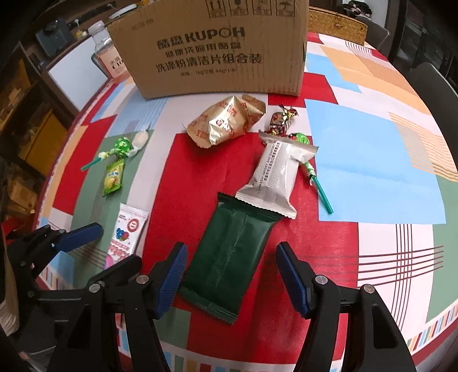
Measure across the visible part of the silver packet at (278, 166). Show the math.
True size: about 5.8 cm
Endpoints: (264, 209), (288, 138)
Size in pixels = sqrt((288 - 264)^2 + (209 - 138)^2) = 75 px
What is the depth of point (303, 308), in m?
0.064
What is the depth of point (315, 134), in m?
0.164
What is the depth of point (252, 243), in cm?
12.3
